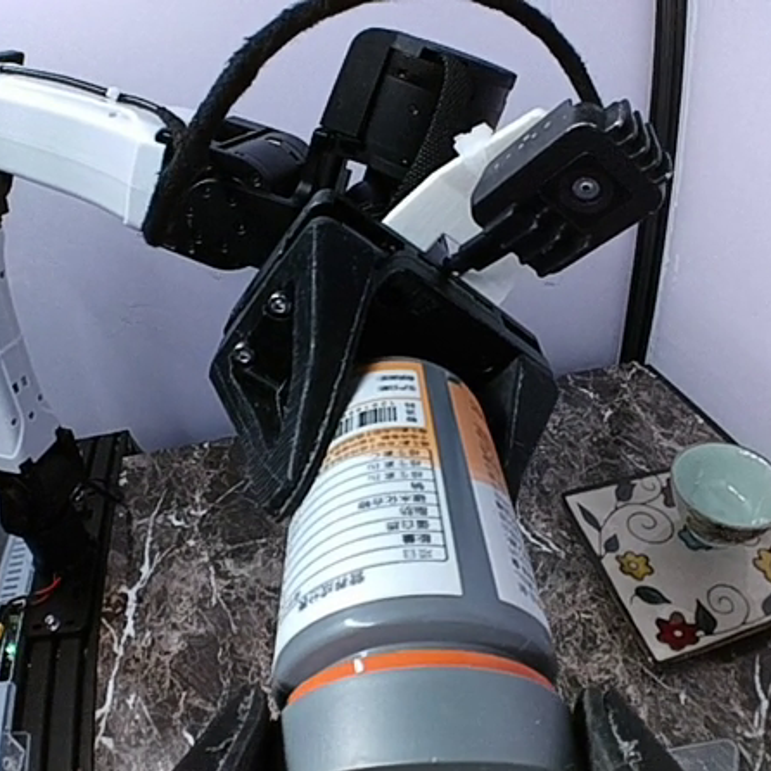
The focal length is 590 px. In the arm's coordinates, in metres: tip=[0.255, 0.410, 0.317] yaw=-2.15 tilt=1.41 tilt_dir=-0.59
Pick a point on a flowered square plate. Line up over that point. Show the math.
Flowered square plate: at (692, 597)
Going straight down, the gripper lands at: (426, 717)
Gap right in the image ≈ 0.235 m
Gap up in the image ≈ 0.243 m
Image right, in the arm's axes = (cos(yaw), sin(yaw)) = (cos(-2.15), sin(-2.15)) = (-0.547, -0.837)
Image up, in the arm's axes = (-sin(yaw), cos(yaw)) = (0.837, -0.547)
Move = gap right · image right + gap up · image up = 0.235 · (-0.547, -0.837) + 0.243 · (0.837, -0.547) = (0.075, -0.330) m
Goal = tip + move = (0.255, 0.410) + (0.075, -0.330) = (0.330, 0.080) m
Distance to move = √(0.075² + (-0.330)²) = 0.338 m
Lined up to begin with (within 0.02 m)? 0.338 ≥ 0.02, so no
